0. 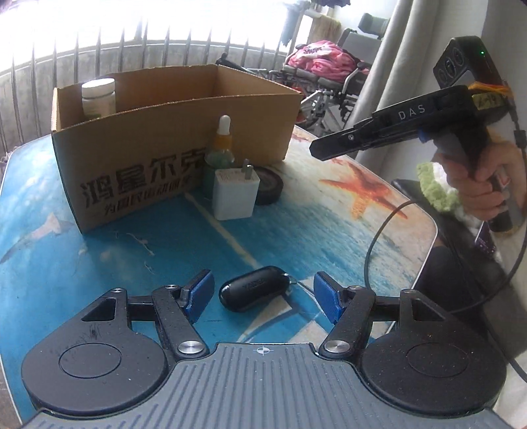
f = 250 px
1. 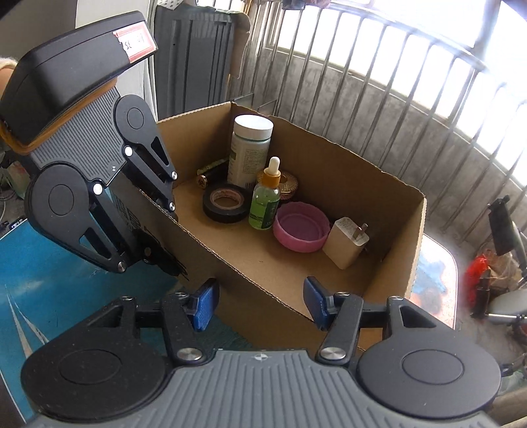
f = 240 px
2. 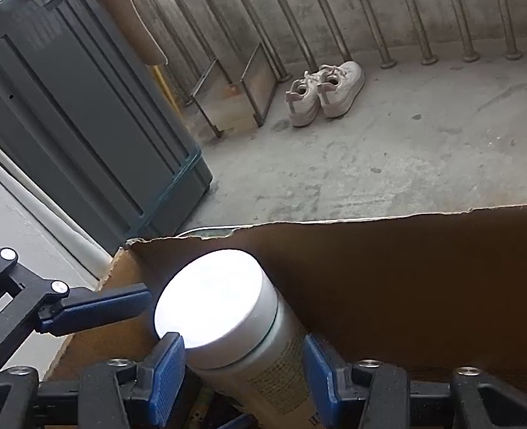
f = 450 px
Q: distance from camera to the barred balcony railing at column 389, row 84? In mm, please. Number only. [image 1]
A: 1152
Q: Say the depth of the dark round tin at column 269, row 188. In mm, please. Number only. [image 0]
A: 279
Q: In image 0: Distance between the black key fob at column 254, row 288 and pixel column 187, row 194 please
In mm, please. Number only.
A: 141
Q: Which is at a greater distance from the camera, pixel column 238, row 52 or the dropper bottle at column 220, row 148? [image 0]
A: pixel column 238, row 52
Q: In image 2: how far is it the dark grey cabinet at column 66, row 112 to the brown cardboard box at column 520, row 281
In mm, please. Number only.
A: 1009
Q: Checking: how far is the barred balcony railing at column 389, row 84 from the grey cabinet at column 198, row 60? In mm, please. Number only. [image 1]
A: 1094
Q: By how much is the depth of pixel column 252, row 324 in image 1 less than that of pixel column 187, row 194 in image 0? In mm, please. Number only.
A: 109
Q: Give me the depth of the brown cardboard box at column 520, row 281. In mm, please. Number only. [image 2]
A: 153
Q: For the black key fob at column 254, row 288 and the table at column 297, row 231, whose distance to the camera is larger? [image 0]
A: table
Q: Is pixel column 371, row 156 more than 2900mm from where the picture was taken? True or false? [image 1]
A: false
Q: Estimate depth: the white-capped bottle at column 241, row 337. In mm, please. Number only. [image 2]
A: 144
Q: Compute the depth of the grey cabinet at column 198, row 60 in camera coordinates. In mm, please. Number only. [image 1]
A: 940
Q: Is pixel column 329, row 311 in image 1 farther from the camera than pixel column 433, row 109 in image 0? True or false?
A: false
